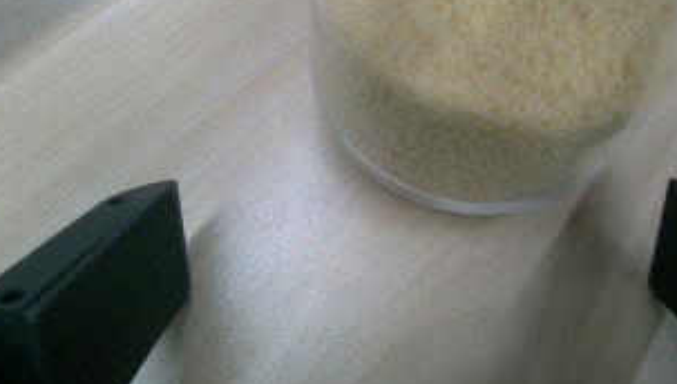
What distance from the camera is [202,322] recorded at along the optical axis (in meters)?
0.109

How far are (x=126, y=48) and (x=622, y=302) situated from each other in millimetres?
146

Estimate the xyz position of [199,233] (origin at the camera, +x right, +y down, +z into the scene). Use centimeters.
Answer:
(-3.3, 1.0, 12.0)

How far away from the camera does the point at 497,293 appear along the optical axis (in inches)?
4.40

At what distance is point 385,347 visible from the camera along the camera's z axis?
0.357ft

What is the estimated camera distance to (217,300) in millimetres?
114

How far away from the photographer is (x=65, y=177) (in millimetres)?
127

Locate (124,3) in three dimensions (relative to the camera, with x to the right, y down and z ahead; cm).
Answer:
(-6.4, -5.7, 14.5)

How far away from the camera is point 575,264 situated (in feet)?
0.372

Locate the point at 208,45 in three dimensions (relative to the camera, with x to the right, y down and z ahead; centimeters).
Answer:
(-3.7, -4.2, 14.0)

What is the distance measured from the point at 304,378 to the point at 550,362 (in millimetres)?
54

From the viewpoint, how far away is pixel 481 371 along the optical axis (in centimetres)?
10.6

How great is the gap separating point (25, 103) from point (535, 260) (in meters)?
0.139

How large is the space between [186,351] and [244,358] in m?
0.012

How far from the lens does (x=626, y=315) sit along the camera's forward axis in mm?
107

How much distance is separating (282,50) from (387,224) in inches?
2.35

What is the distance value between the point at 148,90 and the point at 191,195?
3.5 centimetres

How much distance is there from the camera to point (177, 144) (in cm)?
12.9
